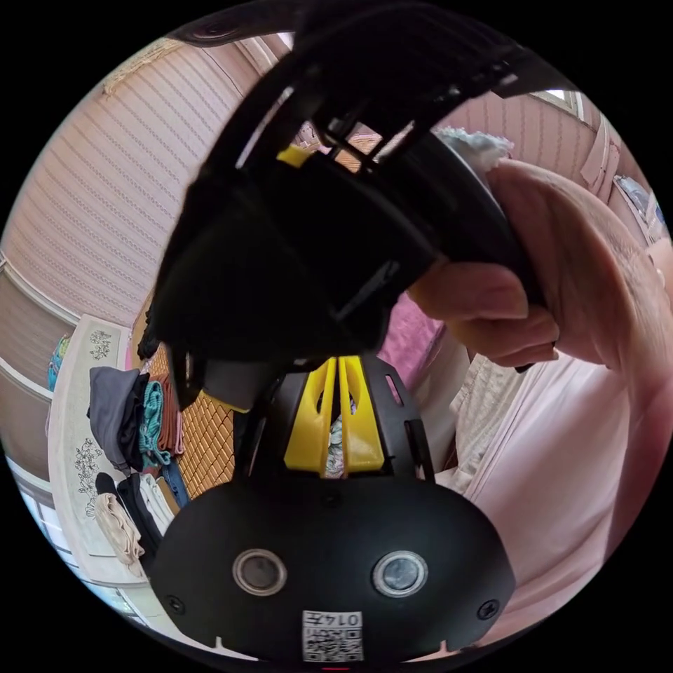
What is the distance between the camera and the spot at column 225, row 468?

0.420 m

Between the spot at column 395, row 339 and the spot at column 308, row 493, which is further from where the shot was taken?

the spot at column 395, row 339

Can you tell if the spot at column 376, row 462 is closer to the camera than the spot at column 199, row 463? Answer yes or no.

yes

